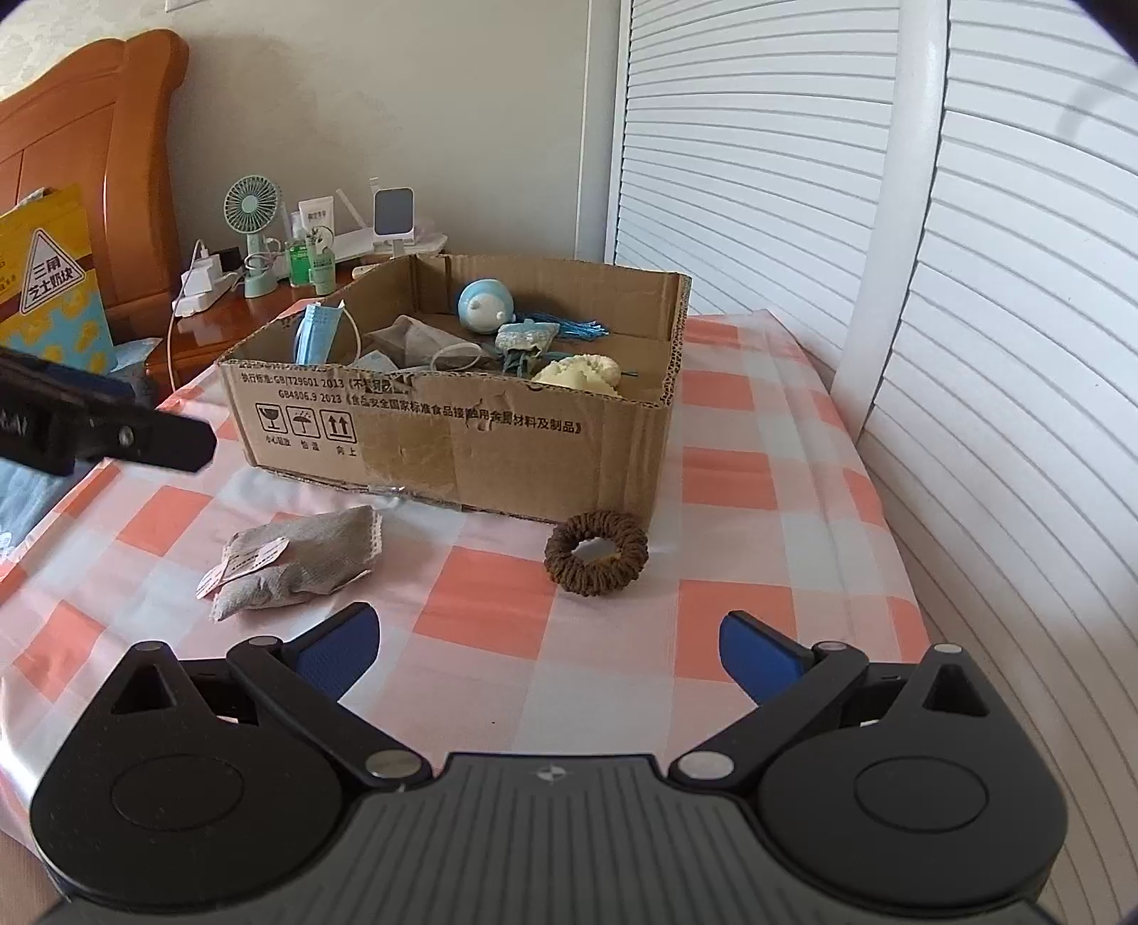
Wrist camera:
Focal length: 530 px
Does the blue round plush measure less than 2 centimetres from side to side? (Y/N)
N
Compared to 3 centimetres, is the brown knitted scrunchie wider? (Y/N)
Y
I want to know how far the brown knitted scrunchie is from the camera. Answer in cm. Answer in a sentence.
The distance between the camera and the brown knitted scrunchie comes out to 22.8 centimetres.
